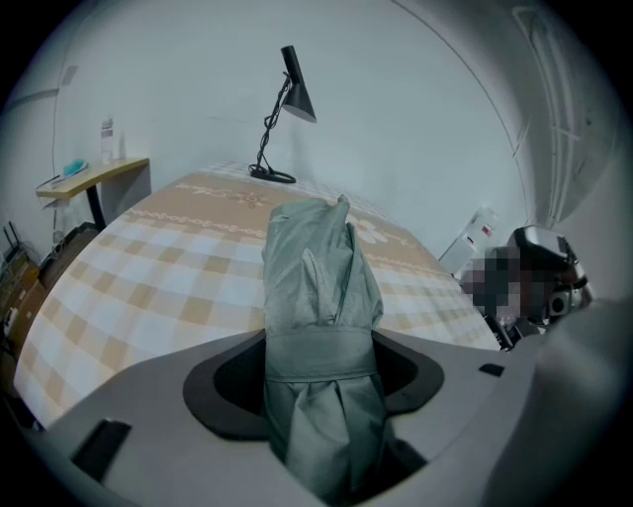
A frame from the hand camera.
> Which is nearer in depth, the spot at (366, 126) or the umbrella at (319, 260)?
the umbrella at (319, 260)
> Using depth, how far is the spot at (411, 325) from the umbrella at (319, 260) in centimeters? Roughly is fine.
~23 cm
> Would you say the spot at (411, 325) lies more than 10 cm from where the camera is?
yep
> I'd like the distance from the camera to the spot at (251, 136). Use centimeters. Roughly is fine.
~65 cm
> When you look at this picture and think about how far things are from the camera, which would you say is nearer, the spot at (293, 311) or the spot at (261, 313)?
the spot at (293, 311)
